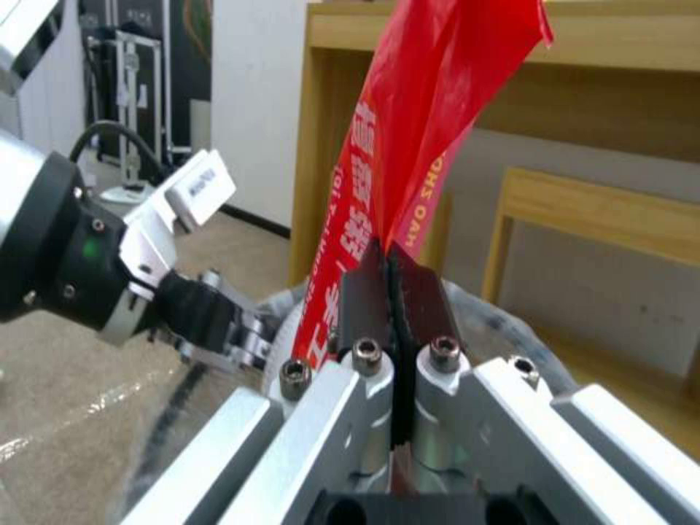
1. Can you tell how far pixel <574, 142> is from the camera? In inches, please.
Somewhere near 48.2 inches.
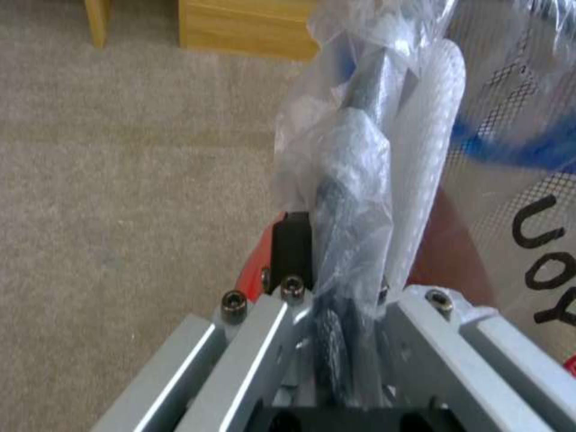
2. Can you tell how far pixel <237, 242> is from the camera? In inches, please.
Somewhere near 20.9 inches.
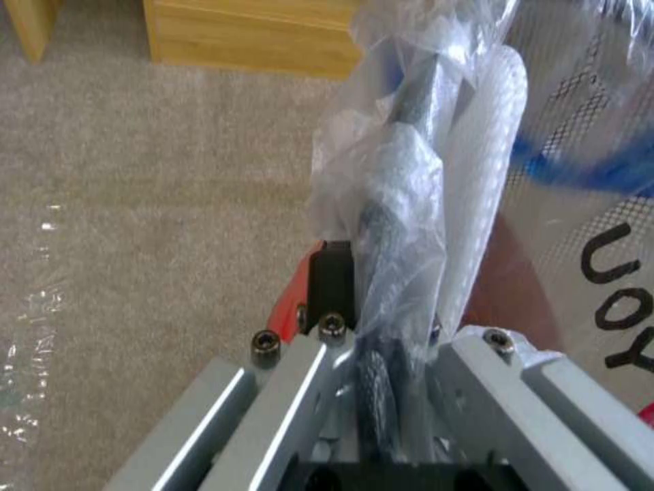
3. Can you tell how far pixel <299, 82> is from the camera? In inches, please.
Somewhere near 27.4 inches.
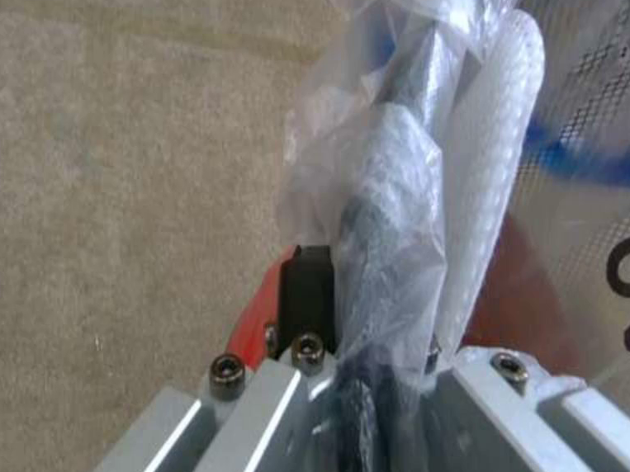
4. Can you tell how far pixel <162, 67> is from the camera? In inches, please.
Somewhere near 23.9 inches.
